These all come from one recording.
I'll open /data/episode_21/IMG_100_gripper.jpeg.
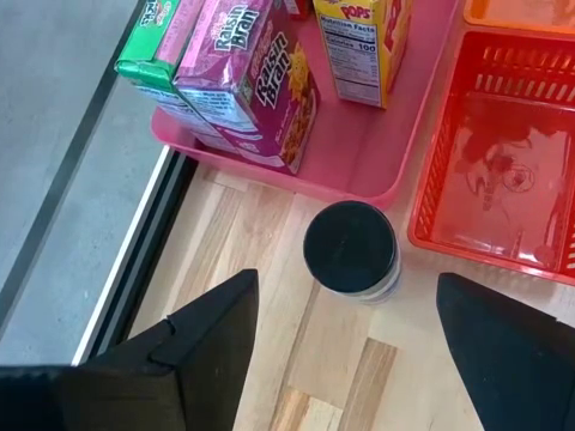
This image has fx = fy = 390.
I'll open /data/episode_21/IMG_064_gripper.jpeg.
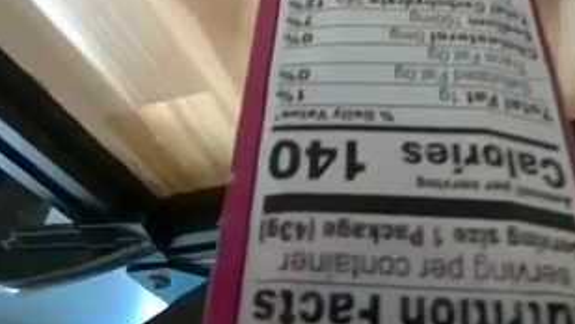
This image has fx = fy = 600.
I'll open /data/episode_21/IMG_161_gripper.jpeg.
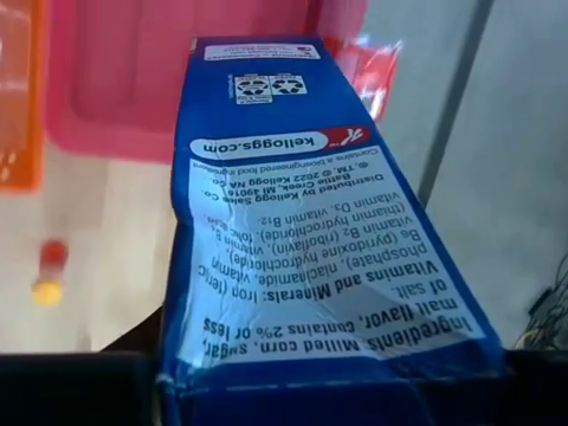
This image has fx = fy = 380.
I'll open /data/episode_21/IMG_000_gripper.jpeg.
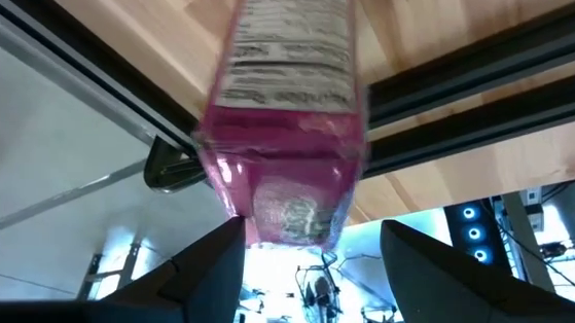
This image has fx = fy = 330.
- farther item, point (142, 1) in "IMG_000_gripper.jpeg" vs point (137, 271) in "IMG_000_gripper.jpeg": Point (137, 271) in "IMG_000_gripper.jpeg"
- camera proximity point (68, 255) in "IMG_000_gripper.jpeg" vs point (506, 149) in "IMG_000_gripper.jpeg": Point (506, 149) in "IMG_000_gripper.jpeg"
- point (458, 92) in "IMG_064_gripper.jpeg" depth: 0.069 m
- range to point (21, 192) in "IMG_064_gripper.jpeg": 0.236 m
